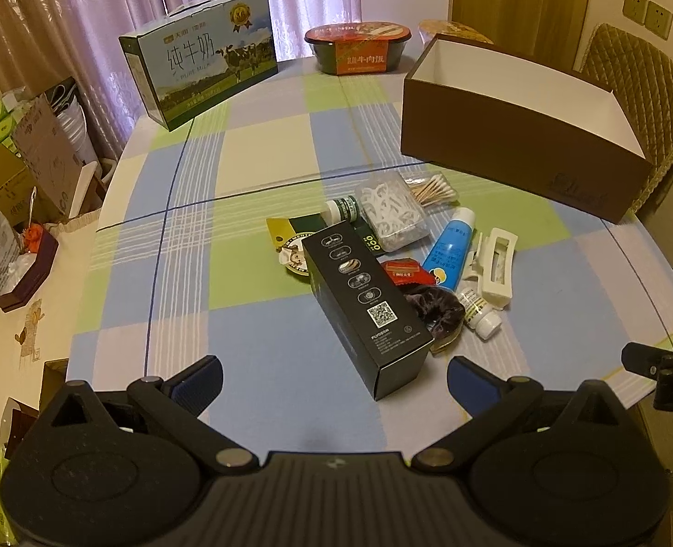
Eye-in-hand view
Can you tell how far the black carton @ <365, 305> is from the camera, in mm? Looking through the camera, the black carton @ <365, 305> is about 241 millimetres away.
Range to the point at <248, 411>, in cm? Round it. The depth of the point at <248, 411> is 28 centimetres.
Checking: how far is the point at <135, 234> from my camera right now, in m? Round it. The point at <135, 234> appears at a camera distance of 0.42 metres.
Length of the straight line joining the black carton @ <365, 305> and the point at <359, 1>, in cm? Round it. The direct distance between the black carton @ <365, 305> and the point at <359, 1> works out to 98 centimetres.
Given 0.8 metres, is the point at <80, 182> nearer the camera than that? no
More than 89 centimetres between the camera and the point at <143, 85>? no
